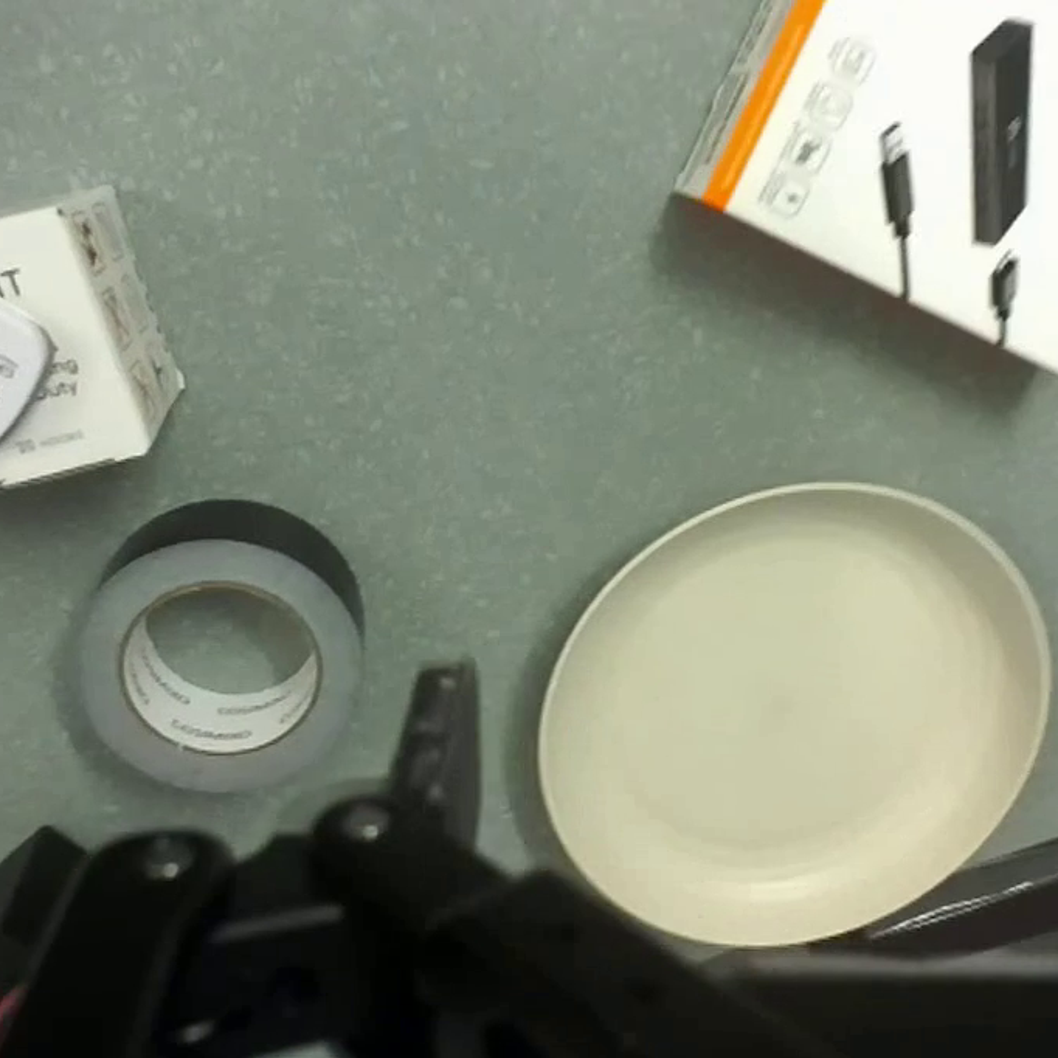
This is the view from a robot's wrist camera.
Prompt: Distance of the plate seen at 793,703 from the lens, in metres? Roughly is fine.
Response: 0.58

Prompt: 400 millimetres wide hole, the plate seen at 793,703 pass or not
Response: yep

